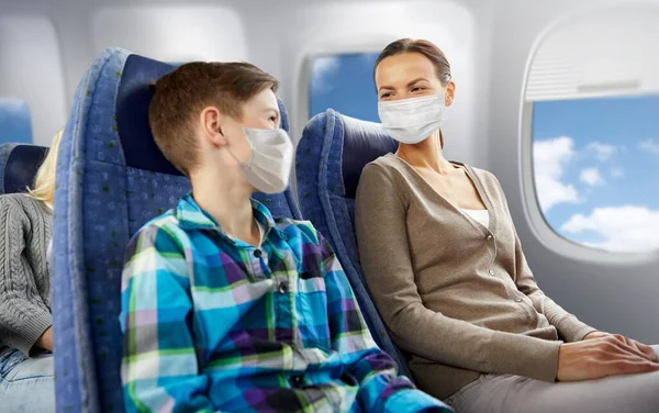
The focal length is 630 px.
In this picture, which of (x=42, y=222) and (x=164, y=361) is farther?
(x=42, y=222)

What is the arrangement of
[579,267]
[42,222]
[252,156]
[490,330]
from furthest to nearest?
1. [579,267]
2. [42,222]
3. [490,330]
4. [252,156]

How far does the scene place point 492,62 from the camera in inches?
141

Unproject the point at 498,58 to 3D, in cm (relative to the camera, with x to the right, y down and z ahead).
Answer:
(95, -83, 356)

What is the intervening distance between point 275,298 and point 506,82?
106 inches

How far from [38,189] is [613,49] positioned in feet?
9.50

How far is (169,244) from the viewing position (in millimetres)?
1126

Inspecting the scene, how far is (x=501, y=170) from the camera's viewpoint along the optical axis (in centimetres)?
352

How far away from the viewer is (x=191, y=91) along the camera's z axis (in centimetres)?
130

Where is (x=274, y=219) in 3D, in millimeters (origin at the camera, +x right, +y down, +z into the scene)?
(-125, 28, 1421)

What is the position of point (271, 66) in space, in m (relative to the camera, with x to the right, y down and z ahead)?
(-0.35, -0.85, 3.81)

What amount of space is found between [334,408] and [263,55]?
3.01 metres

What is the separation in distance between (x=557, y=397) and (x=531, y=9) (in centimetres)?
268

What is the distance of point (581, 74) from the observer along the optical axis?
3.39 m

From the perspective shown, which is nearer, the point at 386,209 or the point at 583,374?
the point at 583,374

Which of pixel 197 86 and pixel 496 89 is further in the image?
pixel 496 89

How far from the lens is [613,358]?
138 centimetres

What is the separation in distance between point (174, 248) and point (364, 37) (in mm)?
2887

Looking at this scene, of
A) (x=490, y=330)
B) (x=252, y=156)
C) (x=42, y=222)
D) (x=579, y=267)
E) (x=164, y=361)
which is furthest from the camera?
(x=579, y=267)

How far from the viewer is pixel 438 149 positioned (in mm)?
1990

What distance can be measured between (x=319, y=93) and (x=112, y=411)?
277cm

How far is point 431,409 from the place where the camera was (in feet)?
3.91

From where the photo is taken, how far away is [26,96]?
4238mm
